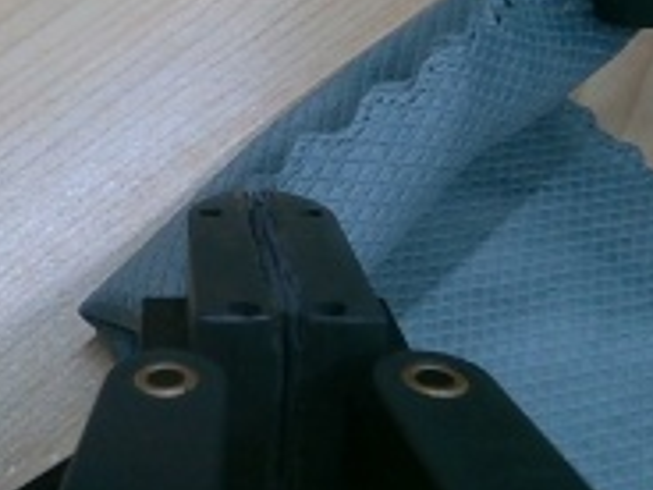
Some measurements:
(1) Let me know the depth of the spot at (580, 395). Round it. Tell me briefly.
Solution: Around 0.16 m.
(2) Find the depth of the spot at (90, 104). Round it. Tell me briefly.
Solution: Close to 0.16 m.
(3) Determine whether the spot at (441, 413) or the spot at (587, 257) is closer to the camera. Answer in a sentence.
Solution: The spot at (441, 413) is the nearer one.
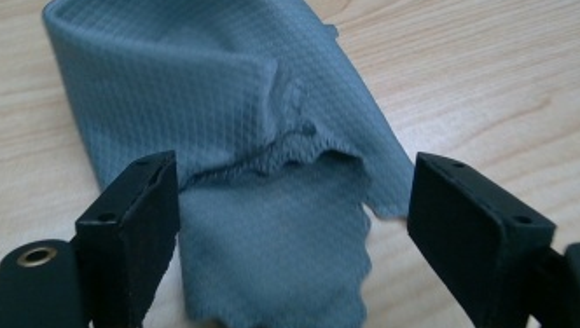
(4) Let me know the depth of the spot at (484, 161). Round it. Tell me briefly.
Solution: Around 0.15 m.
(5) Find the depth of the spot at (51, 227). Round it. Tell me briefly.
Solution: Close to 0.12 m.
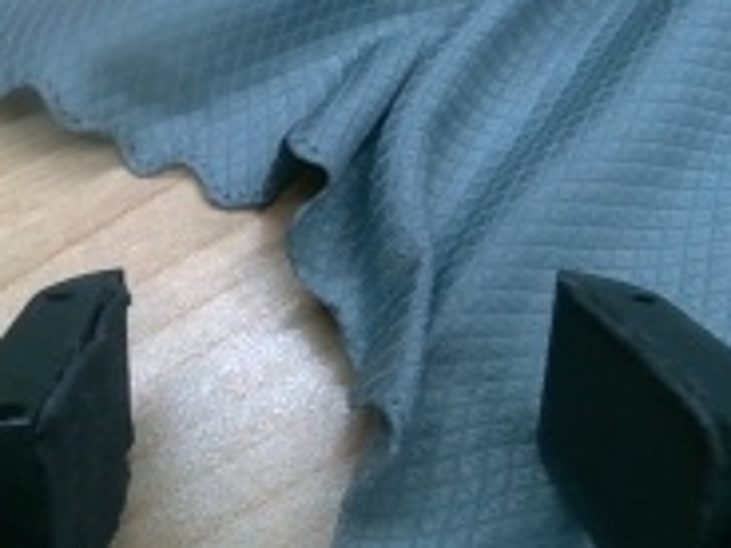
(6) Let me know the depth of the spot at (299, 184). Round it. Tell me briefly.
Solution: Around 0.13 m.
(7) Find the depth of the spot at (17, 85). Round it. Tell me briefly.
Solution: Close to 0.13 m.
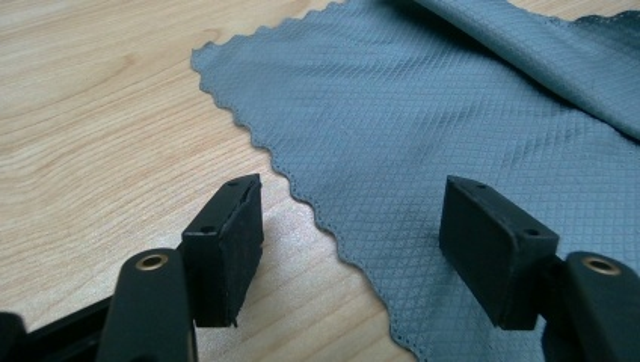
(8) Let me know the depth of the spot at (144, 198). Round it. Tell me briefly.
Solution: Around 0.11 m.
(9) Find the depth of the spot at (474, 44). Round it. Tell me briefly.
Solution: Close to 0.16 m.
